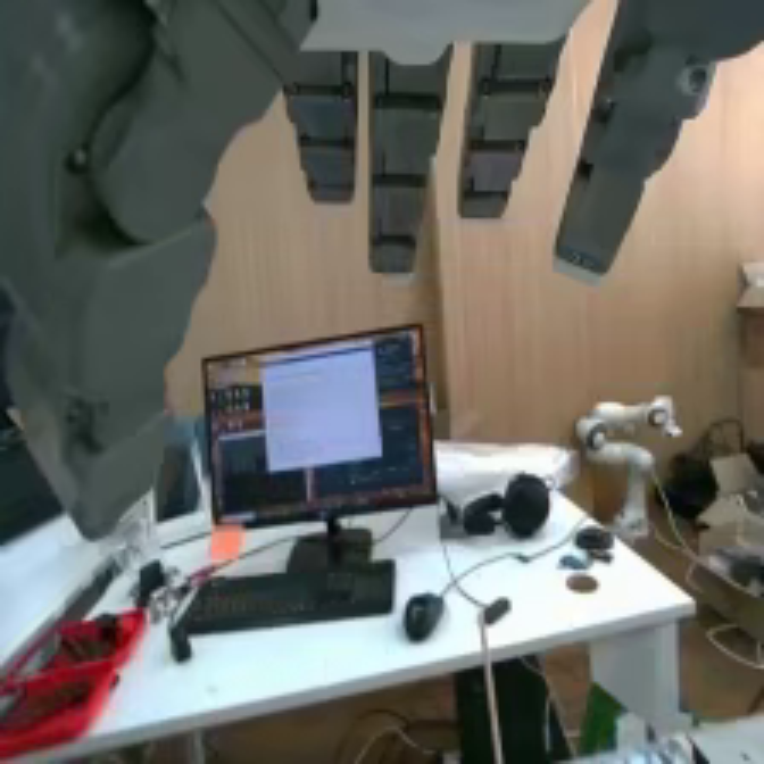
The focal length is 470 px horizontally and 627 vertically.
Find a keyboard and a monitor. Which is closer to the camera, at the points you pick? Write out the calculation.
Keyboard: at (363, 591), depth ≈ 94.4 cm
Monitor: at (329, 431), depth ≈ 110.9 cm
Comparison: 94.4 < 110.9
Closer to the camera: keyboard
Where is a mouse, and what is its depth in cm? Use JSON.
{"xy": [424, 615], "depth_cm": 81.7}
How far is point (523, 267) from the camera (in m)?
2.63
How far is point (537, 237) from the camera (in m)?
2.63
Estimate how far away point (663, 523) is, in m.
2.79
